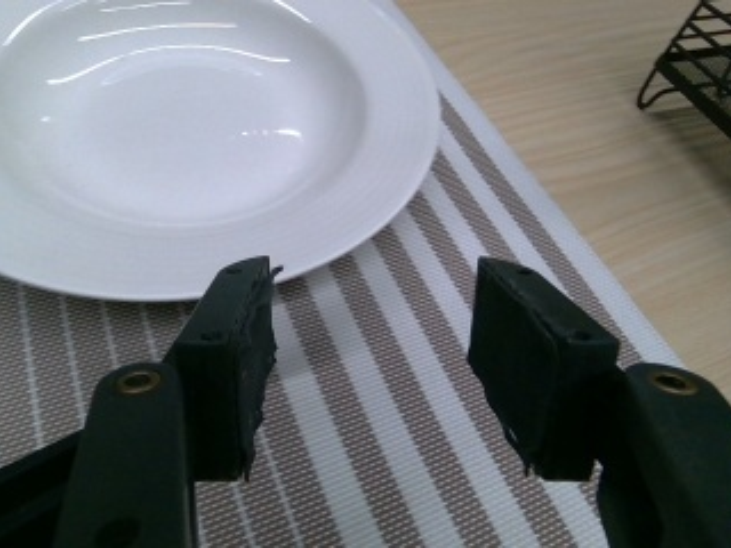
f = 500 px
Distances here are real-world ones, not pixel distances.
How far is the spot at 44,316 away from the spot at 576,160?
9.9 inches
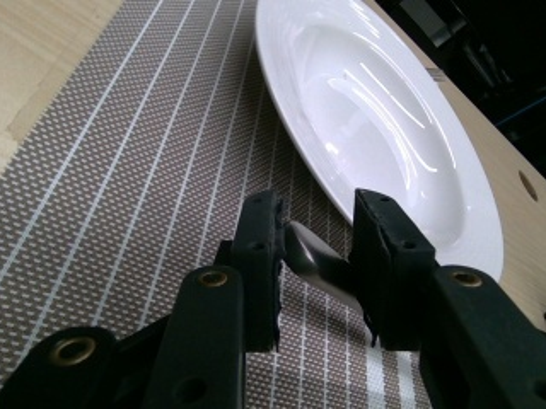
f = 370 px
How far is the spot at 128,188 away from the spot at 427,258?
3.9 inches
